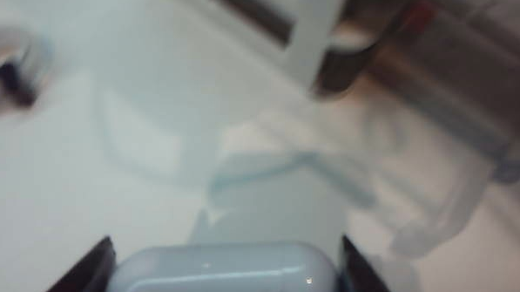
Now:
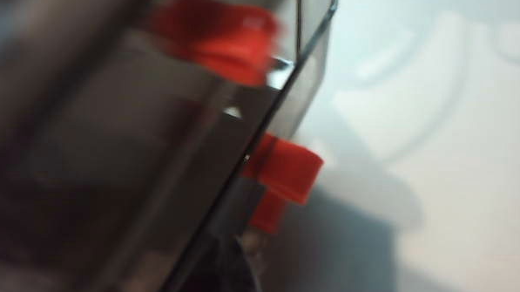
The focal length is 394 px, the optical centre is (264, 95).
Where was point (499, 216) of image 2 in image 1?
out of view
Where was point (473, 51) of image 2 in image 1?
out of view
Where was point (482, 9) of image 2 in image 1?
out of view
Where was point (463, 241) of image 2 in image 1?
out of view
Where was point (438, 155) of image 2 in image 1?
out of view
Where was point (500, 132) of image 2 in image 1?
out of view
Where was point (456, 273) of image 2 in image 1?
out of view
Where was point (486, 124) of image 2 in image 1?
out of view
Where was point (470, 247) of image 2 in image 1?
out of view
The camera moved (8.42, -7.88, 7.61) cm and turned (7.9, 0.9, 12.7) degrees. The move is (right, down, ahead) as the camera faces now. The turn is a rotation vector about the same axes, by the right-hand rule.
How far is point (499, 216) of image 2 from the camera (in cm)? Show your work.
Match in image 1: out of view, so can't triangulate
Depth ≈ 18.3 cm
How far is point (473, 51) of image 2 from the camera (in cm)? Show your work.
Match in image 1: out of view, so can't triangulate
Depth ≈ 24.3 cm
